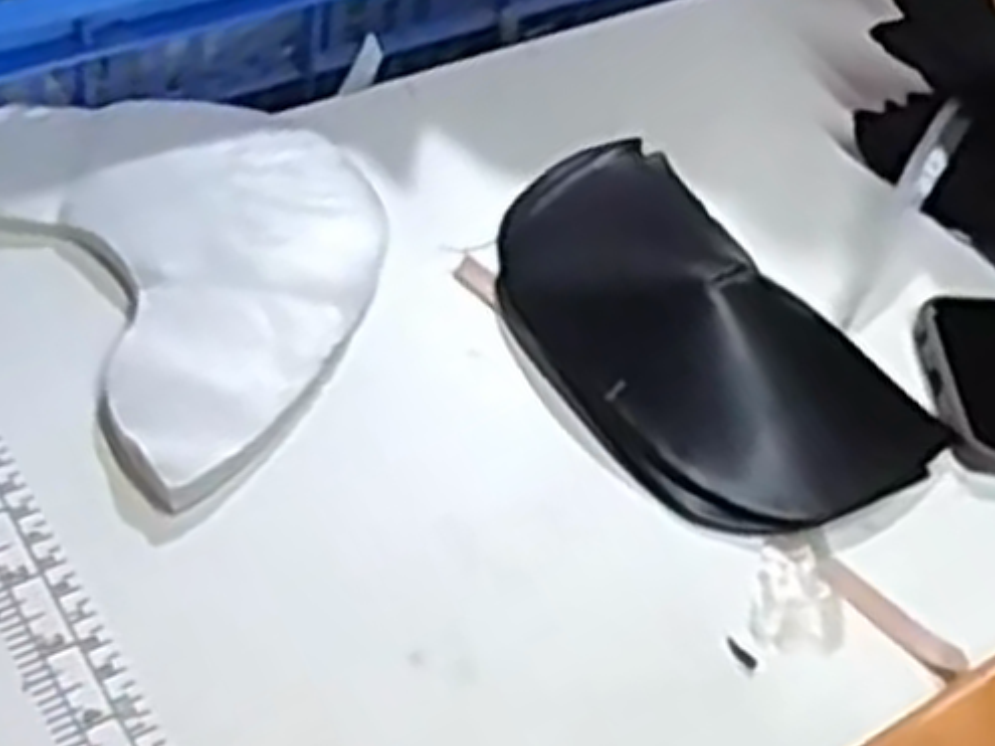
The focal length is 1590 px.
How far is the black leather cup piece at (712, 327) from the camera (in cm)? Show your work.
Edges: (520, 193), (857, 513)
Actual span ≈ 16.2 cm
Span in the image = sqrt((857 - 520)^2 + (513 - 193)^2) = 465 px
Distance from the camera = focal length * actual span / span in the image = 1590 * 16.2 / 465 = 55.4 cm
